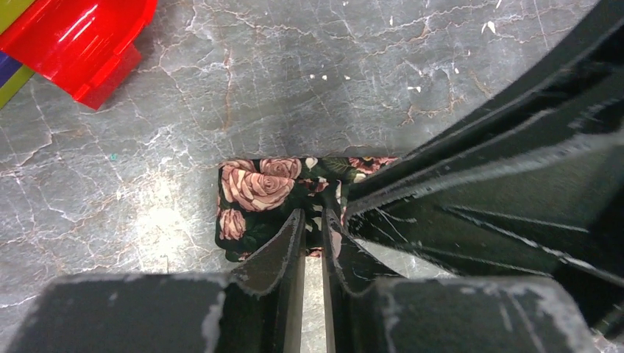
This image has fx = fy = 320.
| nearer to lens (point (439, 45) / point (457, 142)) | Point (457, 142) |
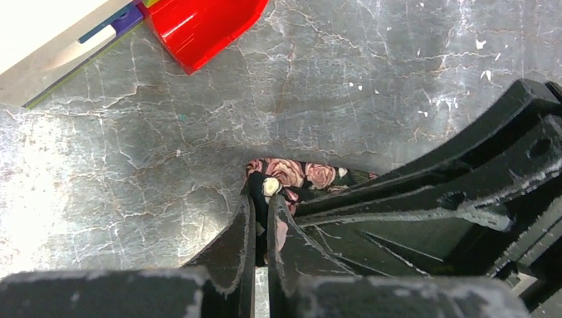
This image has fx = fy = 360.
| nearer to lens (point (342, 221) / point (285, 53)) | Point (342, 221) |
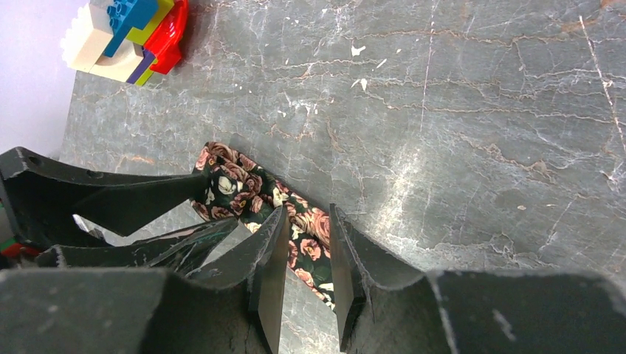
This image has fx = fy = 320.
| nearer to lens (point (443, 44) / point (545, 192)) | Point (545, 192) |
